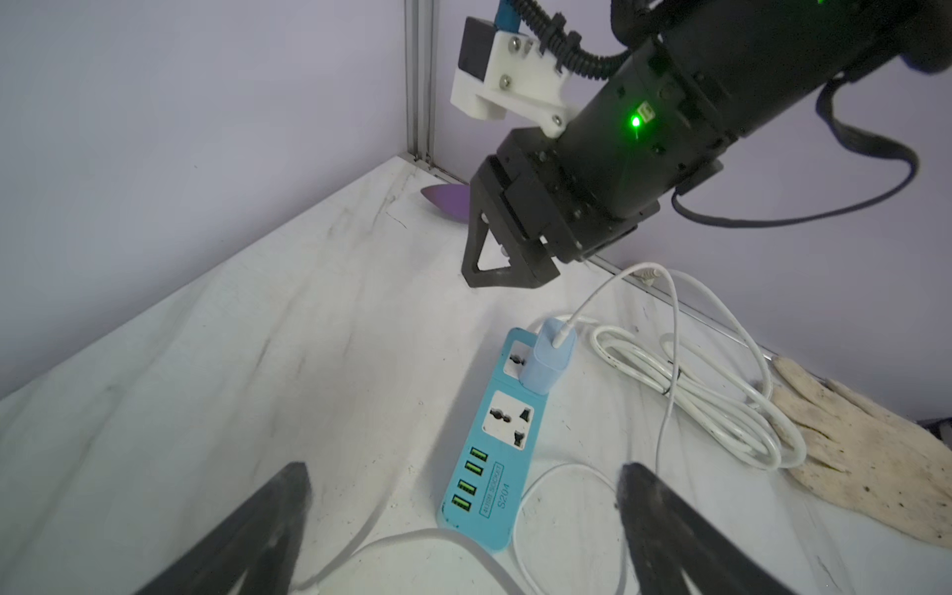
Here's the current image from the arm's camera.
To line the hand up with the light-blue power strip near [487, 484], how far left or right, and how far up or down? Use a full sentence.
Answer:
The sideways and vertical offset from the gripper's axis to the light-blue power strip is 1.2 cm right and 13.7 cm down.
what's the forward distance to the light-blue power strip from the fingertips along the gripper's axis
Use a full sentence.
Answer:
The light-blue power strip lies ahead of the gripper tips, along the gripper axis, by 9.4 cm.
